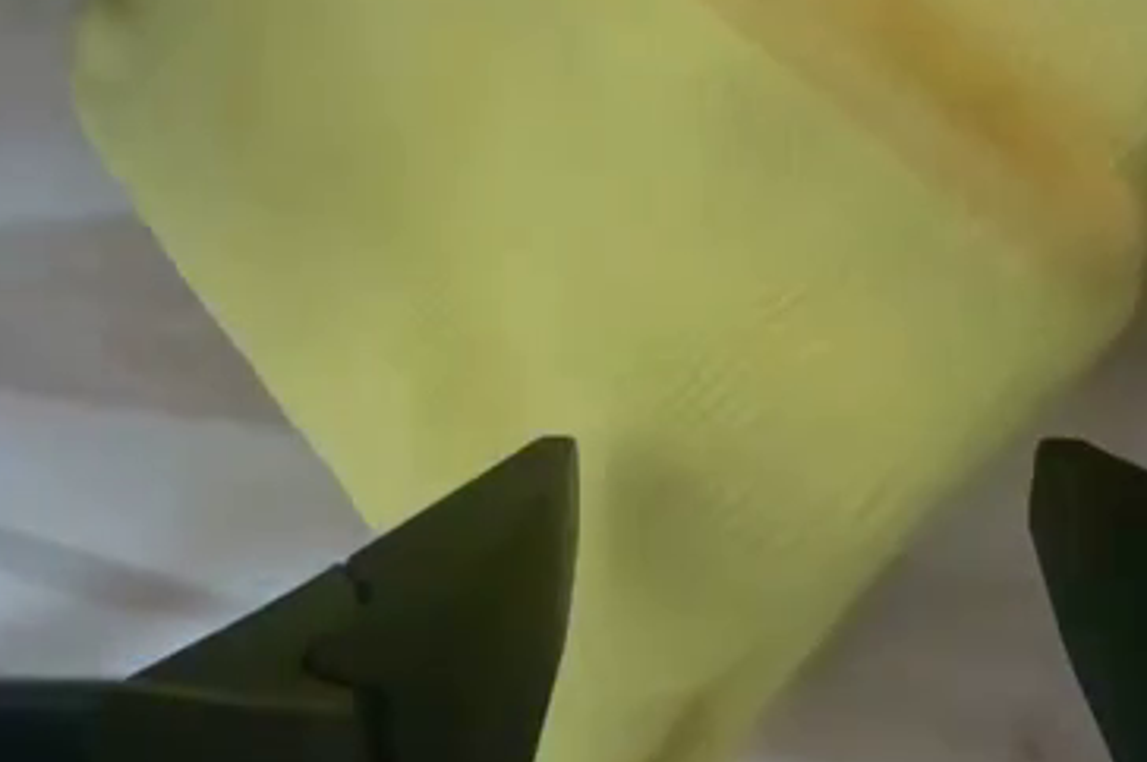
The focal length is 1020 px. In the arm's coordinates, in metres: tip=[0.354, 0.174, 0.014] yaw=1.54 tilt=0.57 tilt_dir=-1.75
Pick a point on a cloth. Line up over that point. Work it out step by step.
Cloth: at (647, 231)
Where the gripper would land: (871, 414)
Error right in the picture ≈ -0.035 m
Error up in the picture ≈ 0.019 m
Picture right, in the arm's axes = (cos(yaw), sin(yaw)) = (cos(1.54), sin(1.54)) = (0.031, 1.000)
Picture up, in the arm's axes = (-sin(yaw), cos(yaw)) = (-1.000, 0.031)
Move = error right * picture right + error up * picture up = -0.035 * (0.031, 1.000) + 0.019 * (-1.000, 0.031) = (-0.020, -0.034) m
Target = tip + move = (0.354, 0.174) + (-0.020, -0.034) = (0.334, 0.140) m
Length of the move = sqrt((-0.020)^2 + (-0.034)^2) = 0.039 m
Lined up to begin with (within 0.02 m)? 0.039 >= 0.02, so no
